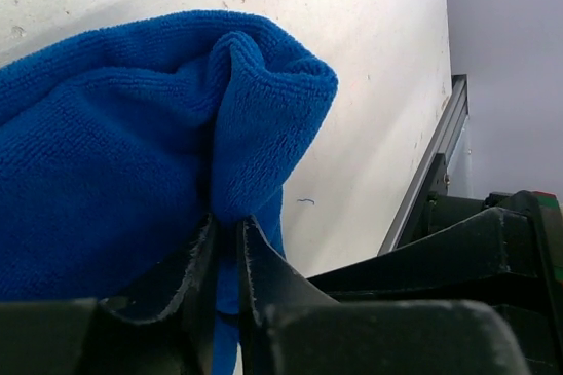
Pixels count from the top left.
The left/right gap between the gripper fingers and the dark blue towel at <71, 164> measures 1.8 inches to the left.
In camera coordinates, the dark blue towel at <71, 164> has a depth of 4.6 inches.
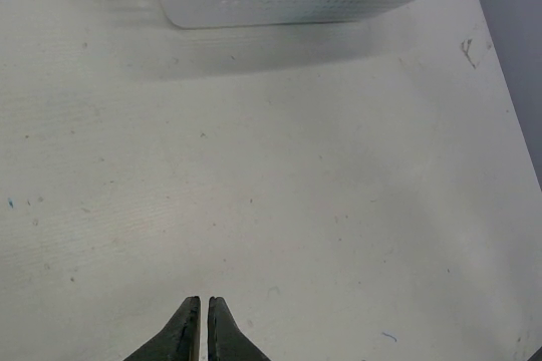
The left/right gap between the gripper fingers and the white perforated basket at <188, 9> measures 0.8 inches to the left.
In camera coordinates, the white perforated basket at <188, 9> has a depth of 12.1 inches.
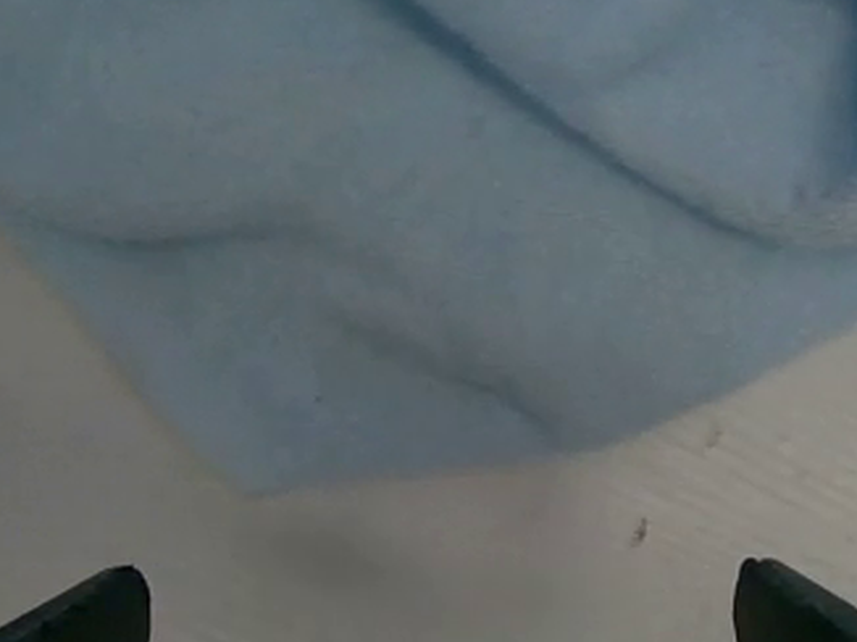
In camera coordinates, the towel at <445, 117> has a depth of 9.0 inches.
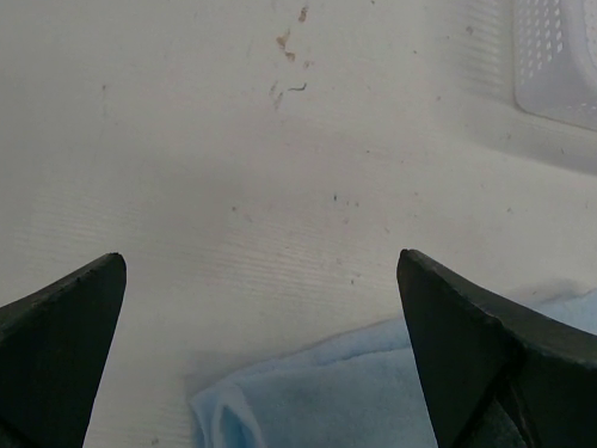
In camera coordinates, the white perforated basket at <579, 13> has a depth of 12.7 inches.
